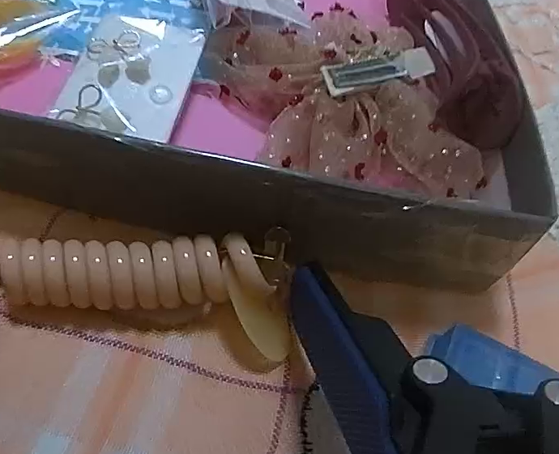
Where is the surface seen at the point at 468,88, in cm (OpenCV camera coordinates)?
(6.4, -4.1, 15.0)

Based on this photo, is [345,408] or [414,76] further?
[414,76]

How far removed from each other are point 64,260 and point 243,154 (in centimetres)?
6.9

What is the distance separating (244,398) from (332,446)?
0.084 feet

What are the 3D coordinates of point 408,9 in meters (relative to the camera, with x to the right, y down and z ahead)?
(0.065, -0.096, 0.212)

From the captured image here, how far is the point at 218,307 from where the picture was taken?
130 millimetres

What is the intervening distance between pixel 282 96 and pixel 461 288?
8.4 cm

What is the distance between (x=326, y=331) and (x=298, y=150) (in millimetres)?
61

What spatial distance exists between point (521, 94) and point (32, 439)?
172 millimetres

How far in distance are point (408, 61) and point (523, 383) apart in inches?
4.27

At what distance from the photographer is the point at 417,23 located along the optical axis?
0.685 ft

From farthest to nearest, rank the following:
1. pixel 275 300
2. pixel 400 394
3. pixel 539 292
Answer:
pixel 539 292, pixel 275 300, pixel 400 394

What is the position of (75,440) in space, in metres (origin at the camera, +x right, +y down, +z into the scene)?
(-0.042, 0.051, 0.100)

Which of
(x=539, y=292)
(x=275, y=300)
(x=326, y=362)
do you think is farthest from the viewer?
(x=539, y=292)

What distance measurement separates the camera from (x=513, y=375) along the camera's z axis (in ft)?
0.36

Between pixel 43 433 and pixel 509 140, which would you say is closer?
pixel 43 433

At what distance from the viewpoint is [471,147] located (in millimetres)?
155

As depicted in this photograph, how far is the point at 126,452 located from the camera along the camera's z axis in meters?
0.10

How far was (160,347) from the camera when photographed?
120mm

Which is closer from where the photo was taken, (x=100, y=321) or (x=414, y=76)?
(x=100, y=321)

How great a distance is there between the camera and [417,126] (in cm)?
15.2

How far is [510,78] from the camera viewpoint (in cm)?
15.0

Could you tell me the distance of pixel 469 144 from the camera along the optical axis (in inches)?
6.21
